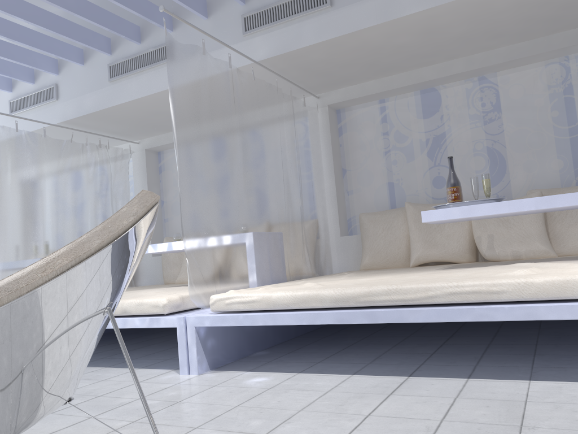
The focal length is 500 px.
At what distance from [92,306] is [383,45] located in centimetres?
302

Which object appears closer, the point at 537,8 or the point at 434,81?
the point at 537,8

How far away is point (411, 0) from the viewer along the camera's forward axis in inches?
123

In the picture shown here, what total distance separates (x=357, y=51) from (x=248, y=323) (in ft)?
7.25

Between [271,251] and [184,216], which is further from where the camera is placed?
[271,251]

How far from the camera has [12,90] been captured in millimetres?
5031

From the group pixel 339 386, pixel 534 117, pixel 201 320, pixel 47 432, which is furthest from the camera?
pixel 534 117

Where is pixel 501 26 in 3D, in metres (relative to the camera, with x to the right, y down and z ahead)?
(1.46, -1.30, 3.44)

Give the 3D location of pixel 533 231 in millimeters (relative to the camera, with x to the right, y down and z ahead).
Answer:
(1690, 99, 3458)

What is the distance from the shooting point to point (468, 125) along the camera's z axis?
13.4ft

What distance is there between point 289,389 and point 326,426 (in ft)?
1.68

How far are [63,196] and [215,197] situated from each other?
7.80ft

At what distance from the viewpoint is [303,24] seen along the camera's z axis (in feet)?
11.4

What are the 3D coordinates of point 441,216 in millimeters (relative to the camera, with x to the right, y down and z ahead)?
(850, -5, 2787)

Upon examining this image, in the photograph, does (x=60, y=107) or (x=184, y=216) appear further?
(x=60, y=107)

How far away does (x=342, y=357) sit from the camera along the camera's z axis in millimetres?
2681

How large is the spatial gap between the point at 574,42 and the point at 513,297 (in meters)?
2.58

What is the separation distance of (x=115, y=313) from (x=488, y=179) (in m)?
2.26

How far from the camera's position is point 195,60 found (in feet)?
9.63

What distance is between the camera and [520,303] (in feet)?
6.34

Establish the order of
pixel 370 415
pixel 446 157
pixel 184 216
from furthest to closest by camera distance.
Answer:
pixel 446 157, pixel 184 216, pixel 370 415

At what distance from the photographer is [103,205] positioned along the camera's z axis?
500cm

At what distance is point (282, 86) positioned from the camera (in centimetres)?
424
